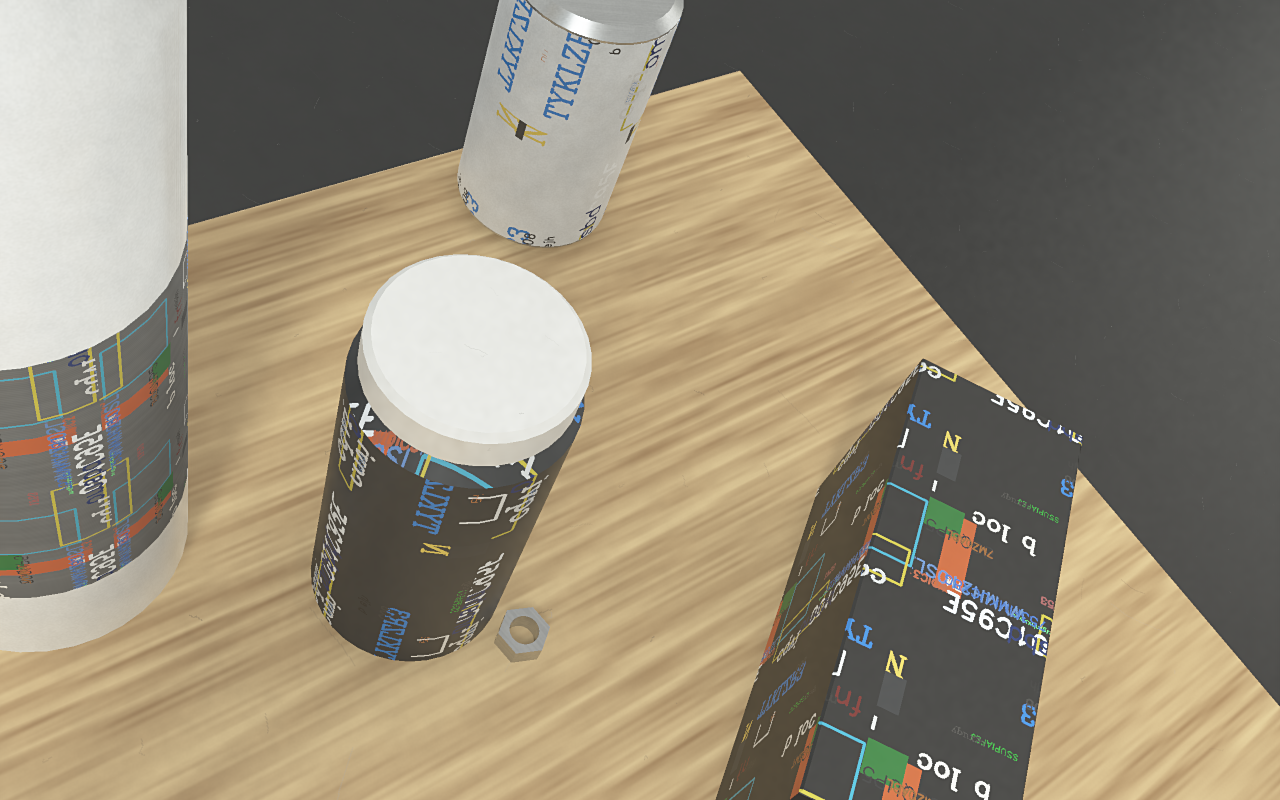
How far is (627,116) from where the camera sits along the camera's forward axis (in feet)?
1.599

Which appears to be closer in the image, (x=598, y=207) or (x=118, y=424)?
(x=118, y=424)

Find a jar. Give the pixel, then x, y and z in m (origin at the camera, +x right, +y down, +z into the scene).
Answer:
[444, 451], at (-0.049, 0.013, 0.317)

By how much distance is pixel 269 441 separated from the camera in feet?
1.494

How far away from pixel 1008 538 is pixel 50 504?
0.282 m

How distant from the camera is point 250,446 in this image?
0.452m

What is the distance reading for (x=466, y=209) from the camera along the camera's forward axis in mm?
543

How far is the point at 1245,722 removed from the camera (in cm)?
51.1

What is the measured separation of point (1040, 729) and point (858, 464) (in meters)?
0.127

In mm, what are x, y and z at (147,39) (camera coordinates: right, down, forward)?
(-90, -66, 232)

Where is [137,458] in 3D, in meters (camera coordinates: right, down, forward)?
(-0.133, 0.015, 0.335)

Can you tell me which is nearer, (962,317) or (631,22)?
(631,22)

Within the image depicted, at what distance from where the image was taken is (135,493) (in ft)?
1.139

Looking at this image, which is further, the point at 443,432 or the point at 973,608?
the point at 973,608

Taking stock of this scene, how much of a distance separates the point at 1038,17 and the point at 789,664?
2324mm

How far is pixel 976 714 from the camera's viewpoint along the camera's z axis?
14.40 inches

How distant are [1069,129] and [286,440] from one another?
6.894 feet

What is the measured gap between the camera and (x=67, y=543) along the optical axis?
34.3cm
